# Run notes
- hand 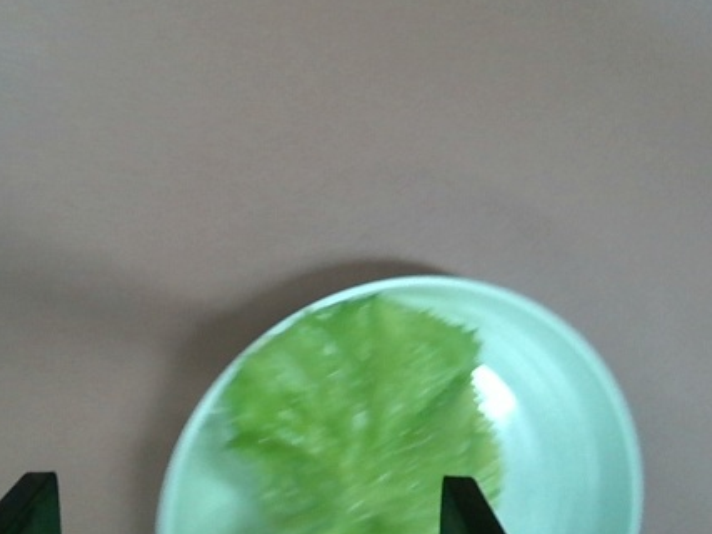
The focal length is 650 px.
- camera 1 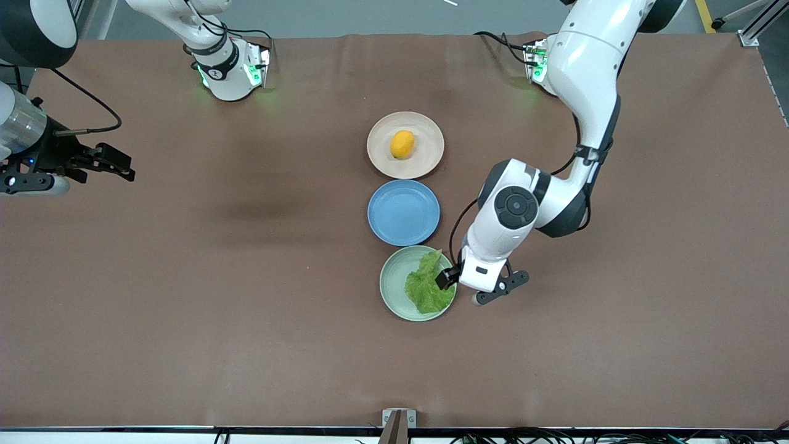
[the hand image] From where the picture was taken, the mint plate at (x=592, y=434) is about 278 millimetres away.
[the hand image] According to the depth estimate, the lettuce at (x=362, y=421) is 252 millimetres from the camera.
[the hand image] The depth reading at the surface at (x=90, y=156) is 237 millimetres.
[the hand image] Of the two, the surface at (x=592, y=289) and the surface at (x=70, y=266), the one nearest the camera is the surface at (x=70, y=266).
